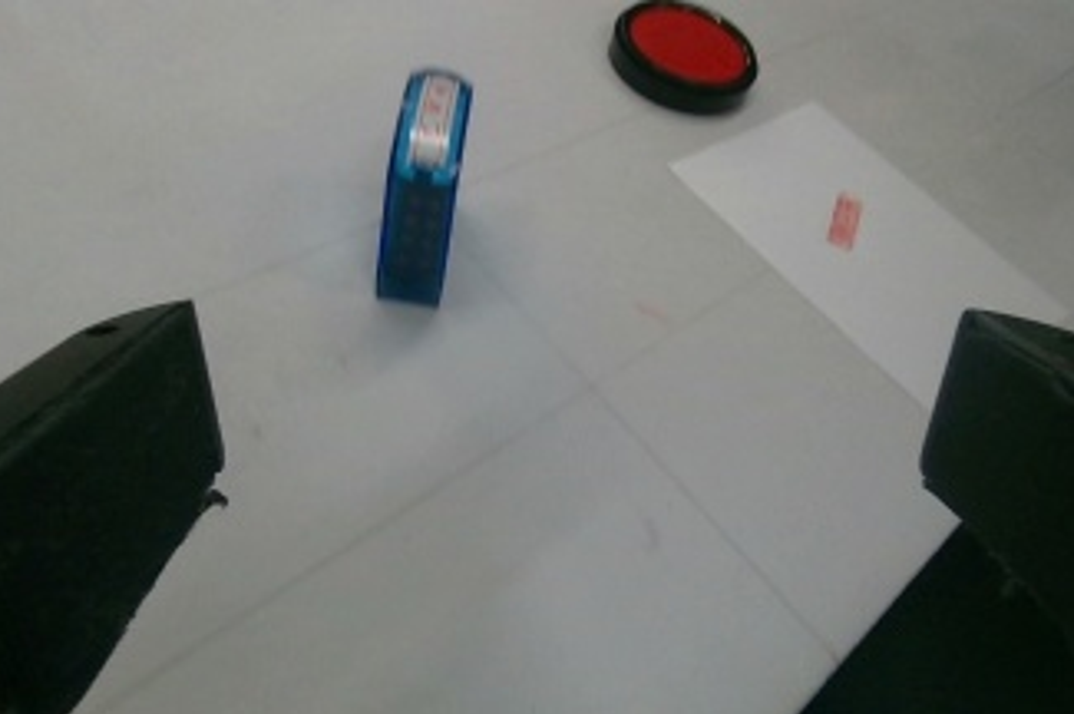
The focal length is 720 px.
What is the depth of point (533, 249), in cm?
25.7
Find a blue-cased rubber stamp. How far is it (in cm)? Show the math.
Position in the image: (427, 150)
Edge pixels: (404, 298), (439, 69)
Apparent size = sqrt((439 - 404)^2 + (298 - 69)^2) = 232 px
Physical size: about 7.0 cm
Depth = focal length * physical size / apparent size = 720 * 7.0 / 232 = 21.7 cm
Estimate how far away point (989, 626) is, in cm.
22.5
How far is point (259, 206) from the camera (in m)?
0.243
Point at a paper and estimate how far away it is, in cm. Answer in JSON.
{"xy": [844, 226], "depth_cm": 30.1}
